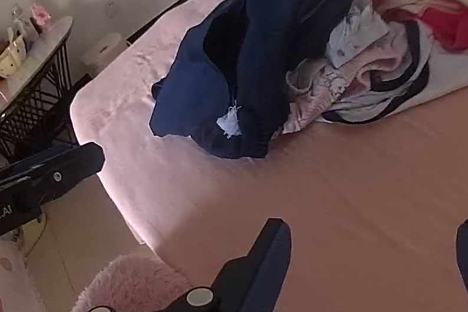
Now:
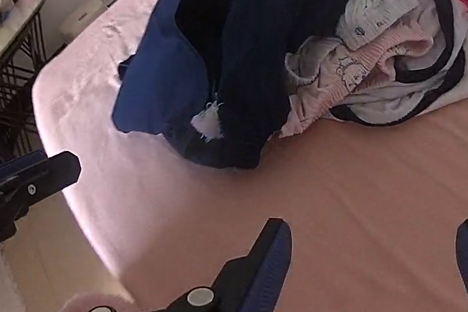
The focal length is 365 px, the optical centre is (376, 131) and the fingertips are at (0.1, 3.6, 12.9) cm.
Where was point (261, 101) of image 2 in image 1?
[267, 108]
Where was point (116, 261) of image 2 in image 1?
[153, 236]
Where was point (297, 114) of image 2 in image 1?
[296, 117]
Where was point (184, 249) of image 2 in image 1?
[209, 222]
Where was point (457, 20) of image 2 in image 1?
[423, 40]
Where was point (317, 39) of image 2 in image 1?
[311, 60]
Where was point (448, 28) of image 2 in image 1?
[414, 47]
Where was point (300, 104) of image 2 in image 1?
[298, 109]
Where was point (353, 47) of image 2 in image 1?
[337, 65]
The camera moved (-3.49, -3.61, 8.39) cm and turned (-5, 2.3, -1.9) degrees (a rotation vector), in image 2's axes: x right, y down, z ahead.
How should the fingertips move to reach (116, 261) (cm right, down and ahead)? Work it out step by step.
Same point in image 1: (153, 236)
Lens distortion: too large to triangulate
Estimated depth ≈ 22.8 cm
Right of the camera ≈ -21.3 cm
Down from the camera ≈ 10.7 cm
Offset = (right, down, depth) - fingertips = (-21.3, 10.7, 22.8) - (0.1, 3.6, 12.9) = (-21.4, 7.1, 9.9) cm
Is that point where the fingertips would close? no
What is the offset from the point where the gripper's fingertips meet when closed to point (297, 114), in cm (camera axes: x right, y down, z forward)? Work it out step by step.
Same point in image 1: (296, 117)
Lens distortion: small
With the camera's turn undone = (296, 117) rotated by (5, -2.3, 1.9) degrees = (281, 82)
Parallax in y = 82 - 114 = -32 px
Pixels from centre = 82 - 131 = -49 px
Depth = (focal length * move down - pixels from centre * move ahead) / parallax = (365 * (-3.61) - (-49) * 8.39) / (-32) = (-1317.65 - (-411.11)) / (-32) = -906.54 / (-32) = 28.3 cm
Right of the camera = (x - centre x) * depth / focal length = (297 - 376) * 28.3 / 365 = -6.1 cm
Down from the camera = (y - centre y) * depth / focal length = (114 - 131) * 28.3 / 365 = -1.3 cm
Offset = (right, down, depth) - fingertips = (-6.1, -1.3, 28.3) - (0.1, 3.6, 12.9) = (-6.2, -4.9, 15.4) cm
Is that point where the fingertips would close? no
